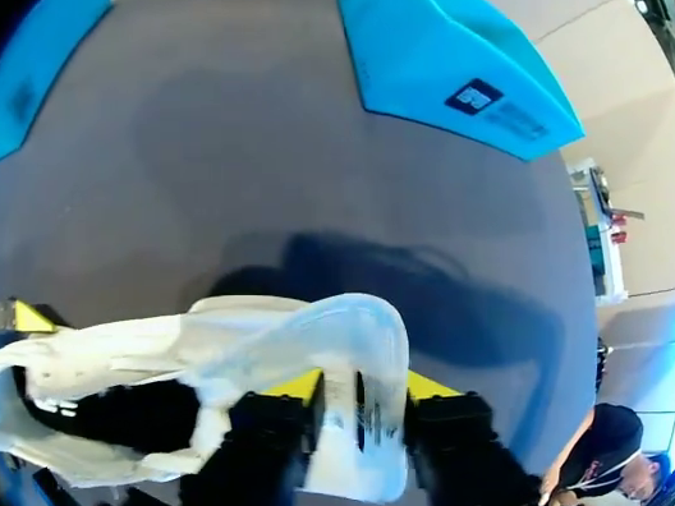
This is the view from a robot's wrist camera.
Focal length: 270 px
Looking at the spot at (271, 251) and the spot at (526, 130), what sits nearer the lens is the spot at (271, 251).
Comparing the spot at (477, 189) and the spot at (381, 73), the smaller distance from the camera belongs to the spot at (381, 73).
In the comparison between the spot at (232, 394) and the spot at (449, 323), the closer to the camera is the spot at (232, 394).
The segment joining the spot at (449, 323) and the spot at (381, 73) has a length of 26 cm.
The spot at (512, 101) sits 23 cm from the camera.
